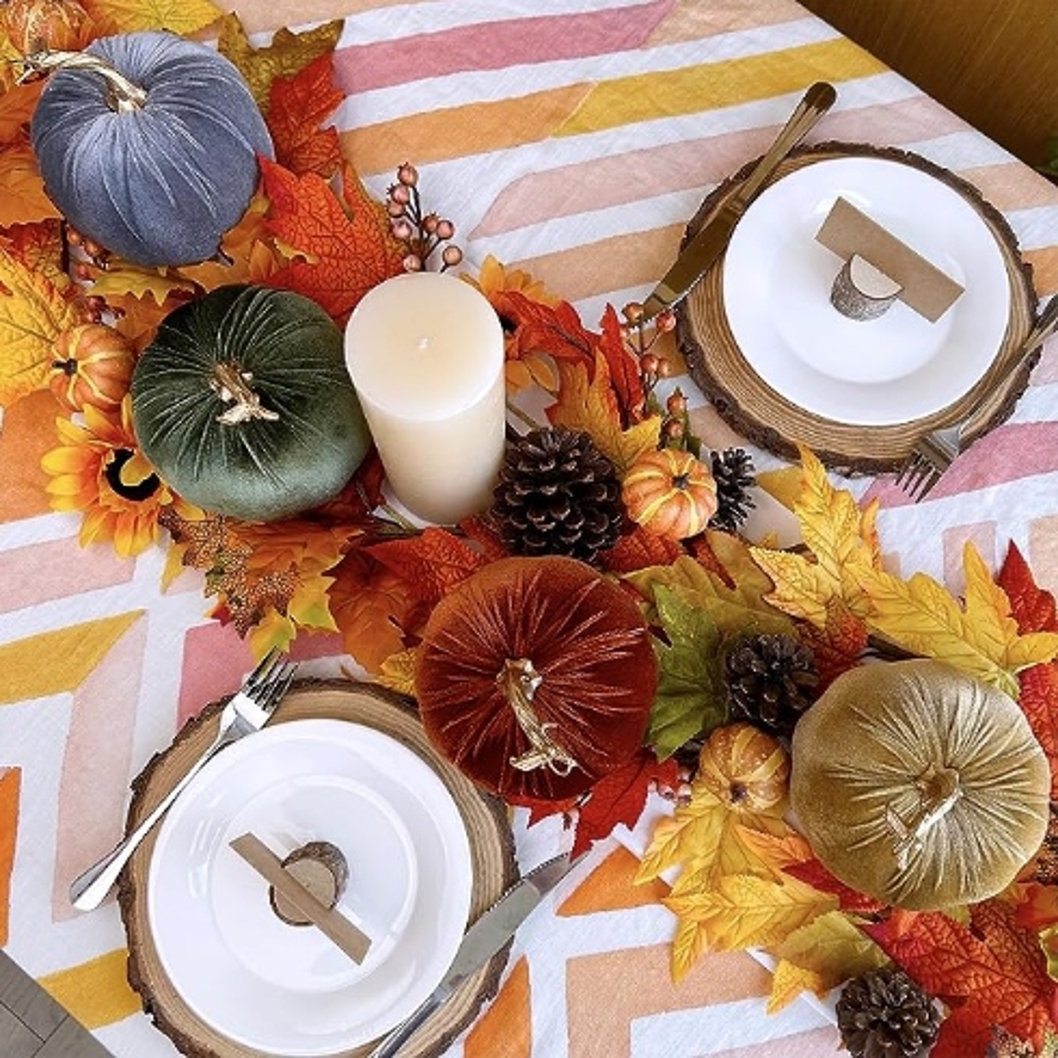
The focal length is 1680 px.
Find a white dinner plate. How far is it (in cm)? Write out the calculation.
Pixel: (882, 344)
Edges: (728, 251), (1002, 340)
Size in the image = sqrt((1002 - 728)^2 + (340 - 251)^2) = 288 px
Real size: about 19.5 cm
Distance = focal length * real size / size in the image = 1680 * 19.5 / 288 = 113.8 cm
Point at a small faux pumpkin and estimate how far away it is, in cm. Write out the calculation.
Pixel: (918, 784)
Edges: (804, 715), (1035, 851)
Size in the image = sqrt((1035 - 804)^2 + (851 - 715)^2) = 268 px
Real size: about 14.7 cm
Distance = focal length * real size / size in the image = 1680 * 14.7 / 268 = 92.1 cm
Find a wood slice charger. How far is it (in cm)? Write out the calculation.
Pixel: (802, 424)
Edges: (689, 359), (1031, 324)
Size in the image = sqrt((1031 - 689)^2 + (359 - 324)^2) = 344 px
Real size: about 23.0 cm
Distance = focal length * real size / size in the image = 1680 * 23.0 / 344 = 112.3 cm
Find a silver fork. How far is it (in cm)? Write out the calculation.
Pixel: (227, 733)
Edges: (76, 907), (286, 661)
Size in the image = sqrt((286 - 76)^2 + (907 - 661)^2) = 323 px
Real size: about 21.1 cm
Distance = focal length * real size / size in the image = 1680 * 21.1 / 323 = 109.7 cm
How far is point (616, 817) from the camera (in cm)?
103.9
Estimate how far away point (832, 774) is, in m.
0.94
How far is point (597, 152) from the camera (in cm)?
123.4
